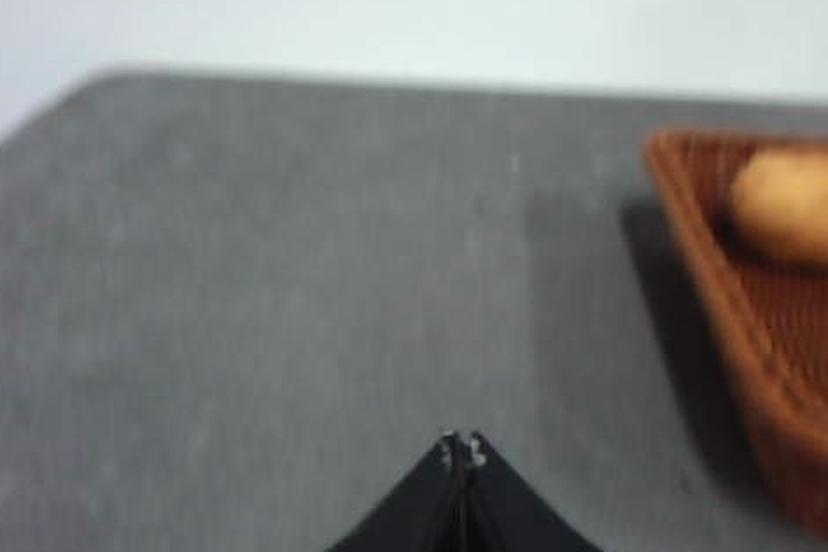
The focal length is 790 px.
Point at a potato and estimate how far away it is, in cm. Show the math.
Position in the image: (821, 209)
Edges: (814, 149), (814, 265)
Apparent size = 265 - 149 = 116 px
True size ≈ 6.2 cm
Depth = focal length · true size / apparent size = 790 · 6.2 / 116 = 42.2 cm
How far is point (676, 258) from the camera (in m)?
0.442
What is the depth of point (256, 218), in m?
0.461
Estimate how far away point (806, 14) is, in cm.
68.8
